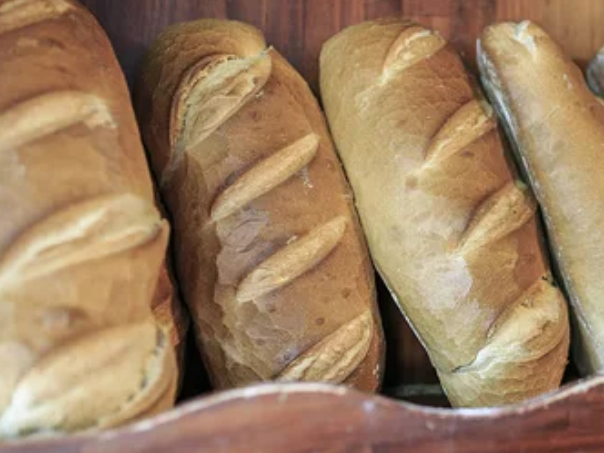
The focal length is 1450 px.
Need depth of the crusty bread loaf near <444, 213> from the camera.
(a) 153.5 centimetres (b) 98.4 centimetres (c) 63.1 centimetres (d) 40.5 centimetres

(b) 98.4 centimetres

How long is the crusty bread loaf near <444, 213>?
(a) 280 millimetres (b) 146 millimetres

(a) 280 millimetres

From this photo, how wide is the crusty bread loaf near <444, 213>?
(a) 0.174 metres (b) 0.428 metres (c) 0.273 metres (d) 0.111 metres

(d) 0.111 metres

